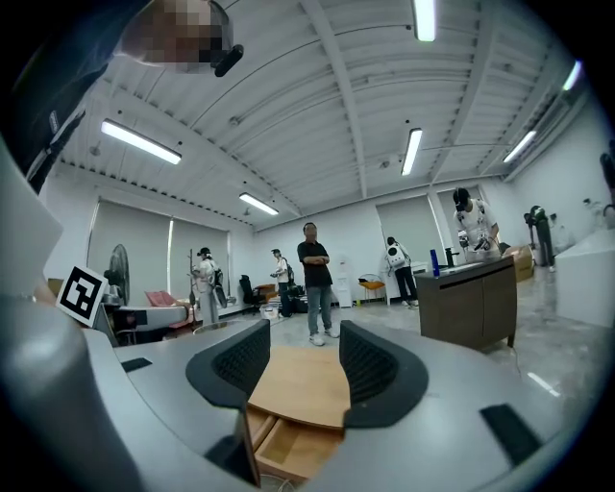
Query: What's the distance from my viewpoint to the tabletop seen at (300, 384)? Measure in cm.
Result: Roughly 45.1 cm from the viewpoint.
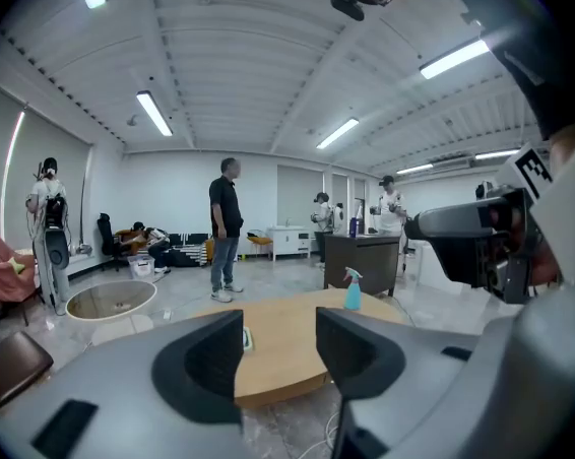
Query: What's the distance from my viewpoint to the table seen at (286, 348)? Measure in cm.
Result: Roughly 41.3 cm from the viewpoint.
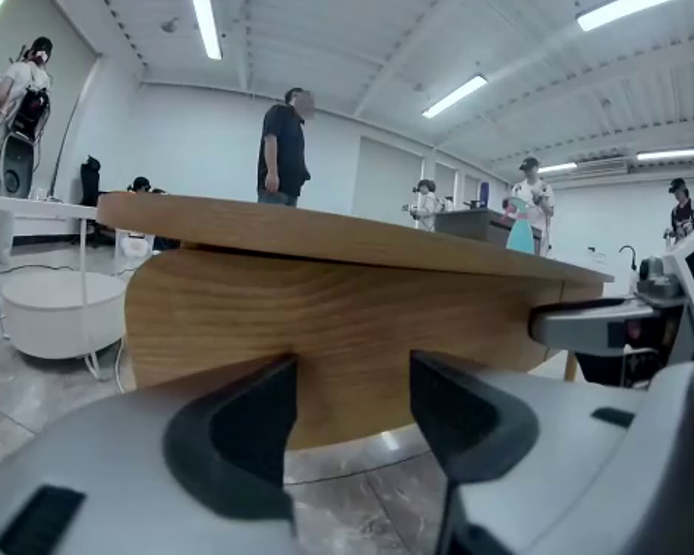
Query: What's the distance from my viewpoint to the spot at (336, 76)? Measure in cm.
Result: Roughly 238.5 cm from the viewpoint.
